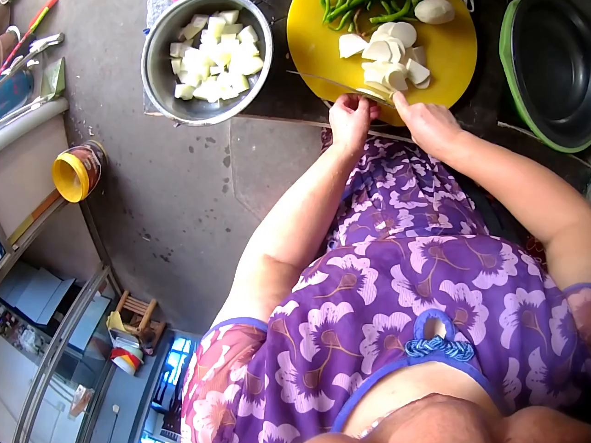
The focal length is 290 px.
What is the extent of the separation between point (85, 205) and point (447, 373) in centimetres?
236.7

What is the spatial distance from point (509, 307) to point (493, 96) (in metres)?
0.509

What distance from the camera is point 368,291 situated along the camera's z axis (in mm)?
216

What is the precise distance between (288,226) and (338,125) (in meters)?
0.178

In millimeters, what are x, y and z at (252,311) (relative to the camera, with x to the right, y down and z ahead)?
(-41, 84, 255)

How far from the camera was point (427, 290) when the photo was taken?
20.4 centimetres

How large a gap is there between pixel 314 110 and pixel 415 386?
476 millimetres

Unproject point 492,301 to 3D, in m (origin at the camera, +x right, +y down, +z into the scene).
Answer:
(0.145, 0.059, 0.168)

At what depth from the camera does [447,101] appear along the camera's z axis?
44.4 cm

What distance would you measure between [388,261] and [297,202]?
0.186 meters

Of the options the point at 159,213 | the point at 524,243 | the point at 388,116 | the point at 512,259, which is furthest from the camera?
the point at 159,213

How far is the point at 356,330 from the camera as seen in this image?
200mm

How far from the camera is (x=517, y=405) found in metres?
0.112

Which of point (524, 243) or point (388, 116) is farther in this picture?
point (388, 116)

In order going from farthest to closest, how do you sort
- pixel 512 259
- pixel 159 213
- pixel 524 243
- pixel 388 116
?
pixel 159 213 > pixel 388 116 > pixel 524 243 > pixel 512 259

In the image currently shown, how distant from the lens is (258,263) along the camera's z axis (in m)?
0.354

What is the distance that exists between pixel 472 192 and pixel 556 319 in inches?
11.40

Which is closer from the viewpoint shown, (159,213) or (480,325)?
(480,325)

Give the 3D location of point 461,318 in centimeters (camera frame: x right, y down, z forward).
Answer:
(12.2, 7.1, 17.4)

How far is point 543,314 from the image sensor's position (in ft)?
0.452

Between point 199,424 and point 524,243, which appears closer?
point 199,424

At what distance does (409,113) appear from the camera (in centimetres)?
37.1

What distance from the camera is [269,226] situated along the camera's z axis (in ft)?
1.258
